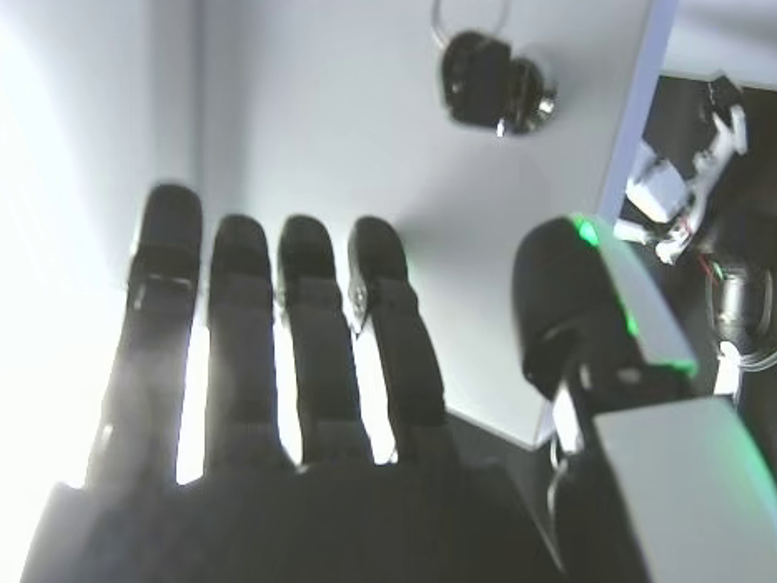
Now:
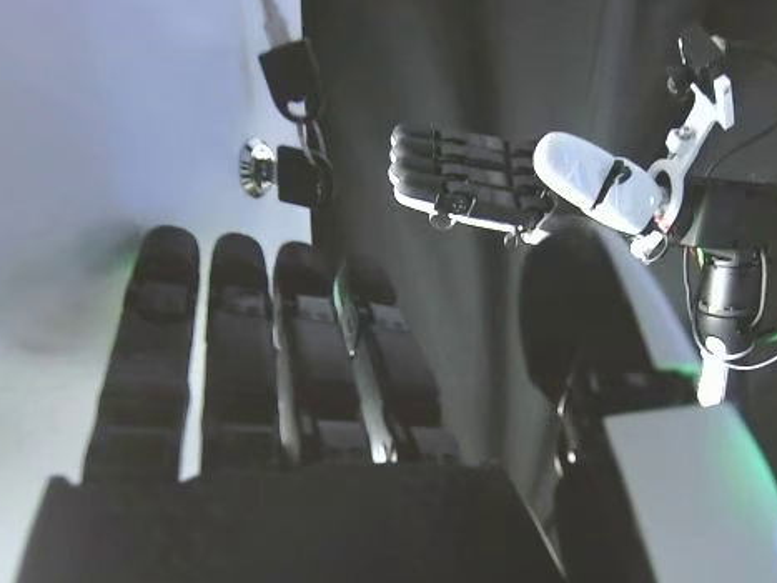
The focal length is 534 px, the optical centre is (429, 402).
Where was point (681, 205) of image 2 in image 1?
[702, 219]
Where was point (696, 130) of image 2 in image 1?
[714, 157]
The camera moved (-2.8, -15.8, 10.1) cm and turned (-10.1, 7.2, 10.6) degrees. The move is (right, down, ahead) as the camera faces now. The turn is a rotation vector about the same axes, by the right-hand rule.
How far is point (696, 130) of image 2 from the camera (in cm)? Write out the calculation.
Same point in image 1: (714, 157)
Lens distortion: too large to triangulate
Depth by eye ≈ 33.7 cm
